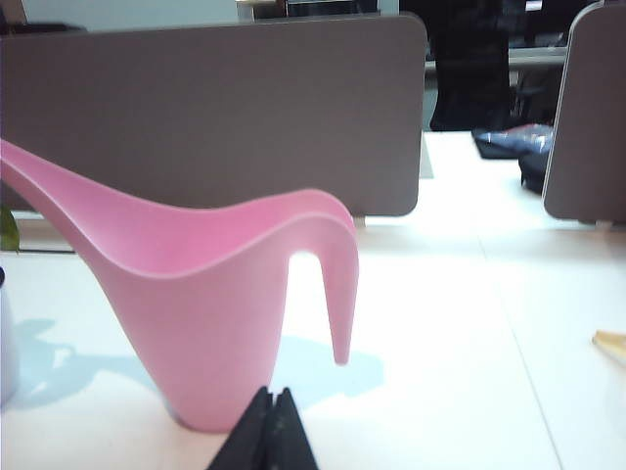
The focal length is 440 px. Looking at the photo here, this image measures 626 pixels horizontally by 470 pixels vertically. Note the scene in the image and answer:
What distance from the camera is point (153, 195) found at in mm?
828

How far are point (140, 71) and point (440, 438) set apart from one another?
0.67m

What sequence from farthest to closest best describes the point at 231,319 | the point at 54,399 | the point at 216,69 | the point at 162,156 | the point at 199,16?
the point at 199,16
the point at 162,156
the point at 216,69
the point at 54,399
the point at 231,319

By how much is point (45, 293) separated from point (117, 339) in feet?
0.62

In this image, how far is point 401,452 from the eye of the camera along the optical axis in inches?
15.01

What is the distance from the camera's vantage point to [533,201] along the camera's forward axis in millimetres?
870

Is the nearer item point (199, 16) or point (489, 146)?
point (489, 146)

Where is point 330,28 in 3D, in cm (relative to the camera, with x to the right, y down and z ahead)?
(1.7, -29.7, 64.8)

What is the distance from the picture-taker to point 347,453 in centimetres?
38.3

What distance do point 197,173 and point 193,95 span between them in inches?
5.37

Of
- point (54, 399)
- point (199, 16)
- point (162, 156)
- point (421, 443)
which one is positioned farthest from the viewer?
point (199, 16)

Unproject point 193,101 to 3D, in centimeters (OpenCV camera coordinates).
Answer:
(-20.4, -21.5, 72.7)

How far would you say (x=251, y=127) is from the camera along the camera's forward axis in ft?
2.41

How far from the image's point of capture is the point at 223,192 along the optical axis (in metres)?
0.80

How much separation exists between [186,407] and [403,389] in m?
0.21

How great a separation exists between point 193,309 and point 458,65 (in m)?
2.68

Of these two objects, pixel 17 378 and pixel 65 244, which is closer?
pixel 17 378

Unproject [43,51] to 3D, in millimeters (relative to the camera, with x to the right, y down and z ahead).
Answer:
(-448, -297, 726)

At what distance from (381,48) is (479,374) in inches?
18.22

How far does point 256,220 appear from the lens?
39.4 cm

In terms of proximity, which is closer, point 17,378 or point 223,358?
point 223,358

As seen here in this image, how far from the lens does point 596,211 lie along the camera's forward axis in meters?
0.71

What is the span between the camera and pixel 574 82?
63.6 cm
